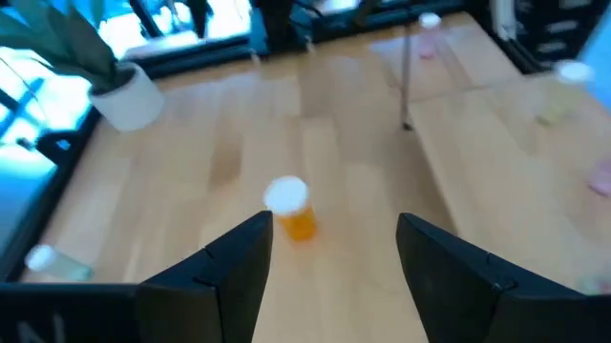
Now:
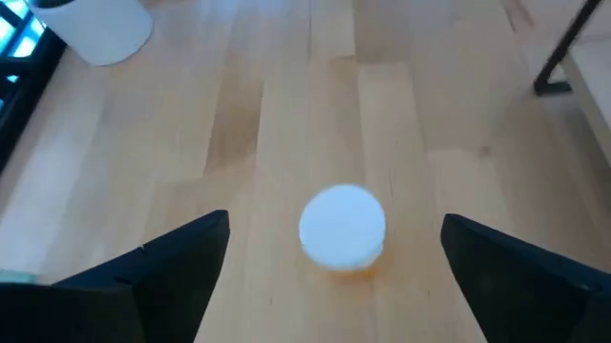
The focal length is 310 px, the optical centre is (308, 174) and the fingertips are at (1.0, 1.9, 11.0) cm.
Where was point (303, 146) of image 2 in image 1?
[269, 170]
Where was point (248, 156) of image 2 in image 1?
[234, 180]
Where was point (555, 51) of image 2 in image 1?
[401, 107]
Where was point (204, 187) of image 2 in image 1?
[206, 201]
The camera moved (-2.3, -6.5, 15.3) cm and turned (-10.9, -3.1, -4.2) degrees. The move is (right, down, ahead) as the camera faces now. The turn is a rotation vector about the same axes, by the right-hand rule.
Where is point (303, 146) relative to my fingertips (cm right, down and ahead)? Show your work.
Same point in image 1: (269, 170)
Lens distortion: small
Without the rotation = (269, 170) rotated by (10.9, 3.1, 4.2) degrees = (288, 108)
Parallax in y = 108 - 146 = -38 px
Pixels from centre = 108 - 174 = -66 px
Depth = (focal length * move down - pixels from centre * move ahead) / parallax = (310 * (-6.5) - (-66) * 15.3) / (-38) = (-2015 - (-1009.8)) / (-38) = -1005.2 / (-38) = 26.5 cm
Right of the camera = (x - centre x) * depth / focal length = (303 - 308) * 26.5 / 310 = -0.4 cm
Down from the camera = (y - centre y) * depth / focal length = (146 - 174) * 26.5 / 310 = -2.4 cm
From the fingertips = (right, down, depth) - fingertips = (-0.4, -2.4, 26.5) - (1.0, 1.9, 11.0) = (-1.4, -4.3, 15.5) cm
Between the fingers? no
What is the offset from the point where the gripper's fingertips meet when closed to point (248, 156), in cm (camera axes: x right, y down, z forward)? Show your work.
Same point in image 1: (234, 180)
Lens distortion: small
Without the rotation = (234, 180) rotated by (10.9, 3.1, 4.2) degrees = (252, 116)
Parallax in y = 116 - 156 = -40 px
Pixels from centre = 116 - 174 = -58 px
Depth = (focal length * move down - pixels from centre * move ahead) / parallax = (310 * (-6.5) - (-58) * 15.3) / (-40) = (-2015 - (-887.4)) / (-40) = -1127.6 / (-40) = 28.2 cm
Right of the camera = (x - centre x) * depth / focal length = (248 - 308) * 28.2 / 310 = -5.5 cm
Down from the camera = (y - centre y) * depth / focal length = (156 - 174) * 28.2 / 310 = -1.6 cm
From the fingertips = (right, down, depth) - fingertips = (-5.5, -1.6, 28.2) - (1.0, 1.9, 11.0) = (-6.5, -3.5, 17.2) cm
Between the fingers? no
